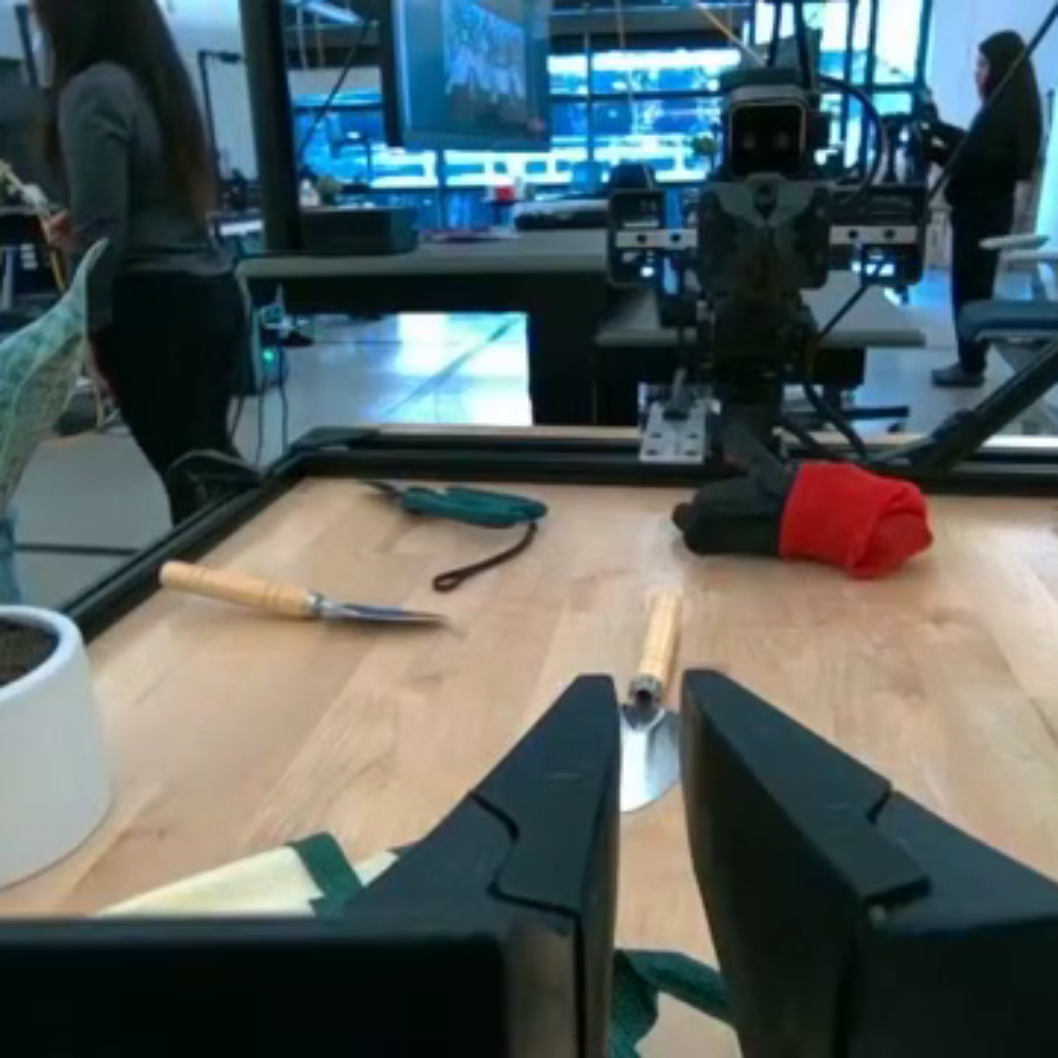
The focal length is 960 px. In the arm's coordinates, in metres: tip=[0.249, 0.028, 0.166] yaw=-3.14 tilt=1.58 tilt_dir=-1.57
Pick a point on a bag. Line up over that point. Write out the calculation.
Bag: at (265, 880)
Spot straight below the gripper: below the image
Error right in the image ≈ -0.086 m
Error up in the image ≈ 0.099 m
Image right, in the arm's axes = (cos(yaw), sin(yaw)) = (cos(-3.14), sin(-3.14)) = (-1.000, -0.002)
Image up, in the arm's axes = (-sin(yaw), cos(yaw)) = (0.002, -1.000)
Move = error right × image right + error up × image up = -0.086 × (-1.000, -0.002) + 0.099 × (0.002, -1.000) = (0.086, -0.099) m
Target = tip + move = (0.249, 0.028) + (0.086, -0.099) = (0.335, -0.071) m
Length of the move = √(0.086² + (-0.099)²) = 0.131 m
Lined up before moving (within 0.02 m)? 0.131 ≥ 0.02, so no
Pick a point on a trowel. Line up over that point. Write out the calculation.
Trowel: at (650, 677)
Spot straight below the gripper: below the image
Error right in the image ≈ 0.030 m
Error up in the image ≈ 0.306 m
Image right, in the arm's axes = (cos(yaw), sin(yaw)) = (cos(-3.14), sin(-3.14)) = (-1.000, -0.002)
Image up, in the arm's axes = (-sin(yaw), cos(yaw)) = (0.002, -1.000)
Move = error right × image right + error up × image up = 0.030 × (-1.000, -0.002) + 0.306 × (0.002, -1.000) = (-0.029, -0.306) m
Target = tip + move = (0.249, 0.028) + (-0.029, -0.306) = (0.220, -0.278) m
Length of the move = √((-0.029)² + (-0.306)²) = 0.307 m
Lined up before moving (within 0.02 m)? 0.307 ≥ 0.02, so no
